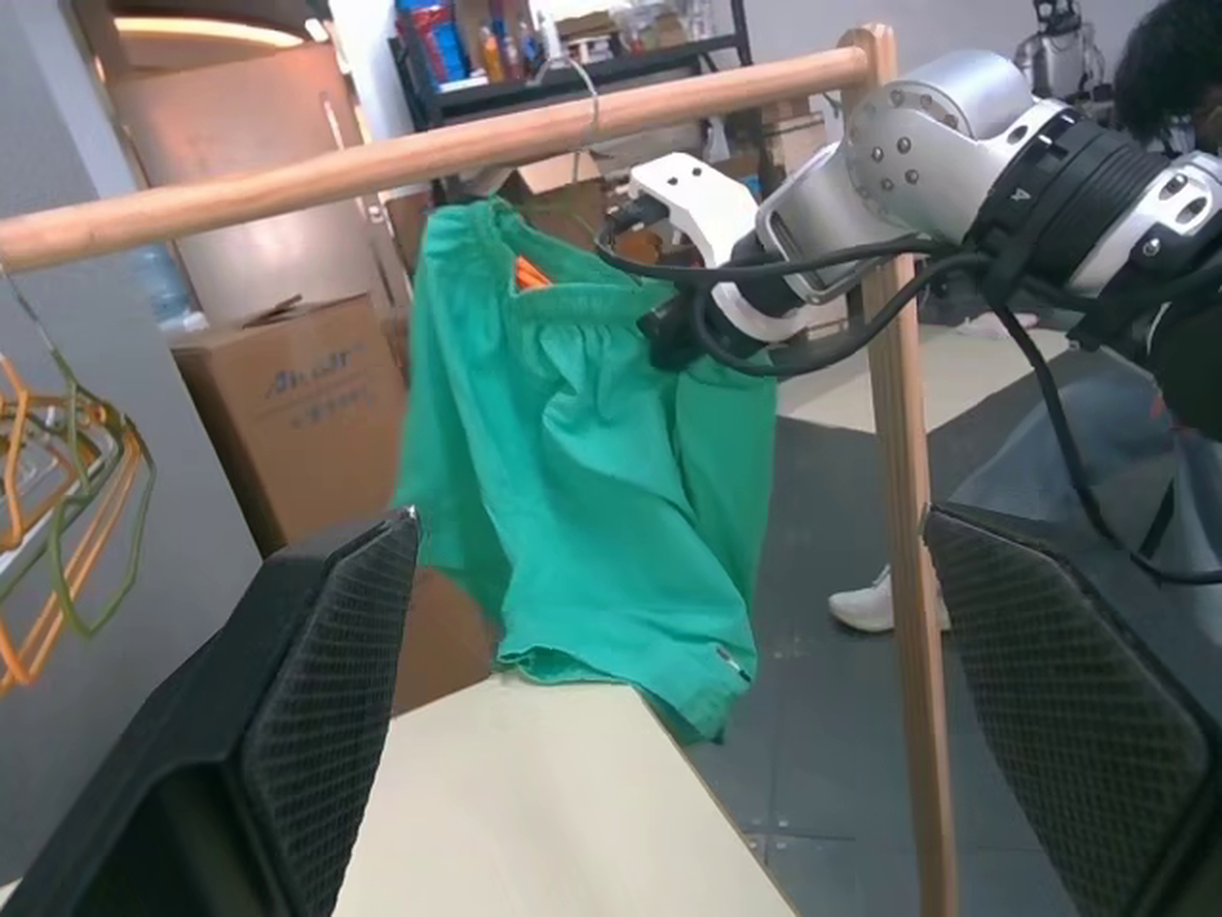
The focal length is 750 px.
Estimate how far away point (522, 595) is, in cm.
45.6
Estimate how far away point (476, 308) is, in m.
0.441
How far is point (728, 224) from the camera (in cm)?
37.0
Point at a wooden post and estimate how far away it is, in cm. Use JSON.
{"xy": [892, 428], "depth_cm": 61.0}
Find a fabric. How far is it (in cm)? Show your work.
Position in the image: (587, 486)
Opposite edges: (404, 452), (769, 487)
Apparent size = sqrt((769 - 404)^2 + (487 - 452)^2) = 367 px
Actual size ≈ 23.3 cm
Depth = focal length * actual size / apparent size = 750 * 23.3 / 367 = 47.6 cm
